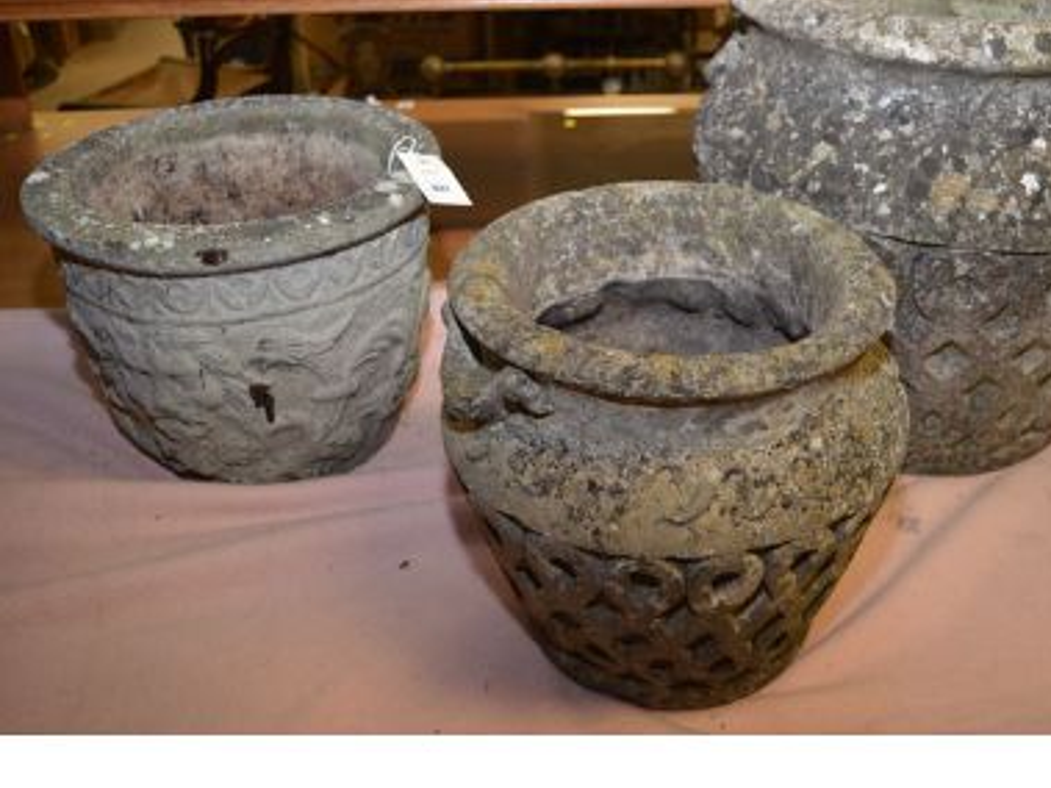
Input: From where this photo was taken, how far away is the large stone planter at (969, 156)? Round it.
Output: 1.4 m
Input: Along the viewing direction, how far away is the medium stone planter at (669, 428)? Round it.
Output: 1.2 m
Input: Which is nearer to us in this shot, the point at (761, 534) or the point at (977, 184)?
Output: The point at (761, 534)
Input: Please estimate how far the medium stone planter at (669, 428) lies from the large stone planter at (969, 156). Round it.
Output: 0.4 m
Input: how about the point at (306, 345), is it farther than 0.8 m from the camera
(Y/N)
Output: Y
Input: Depth of the point at (866, 187) from the viewer? Round it.
Output: 1.4 m
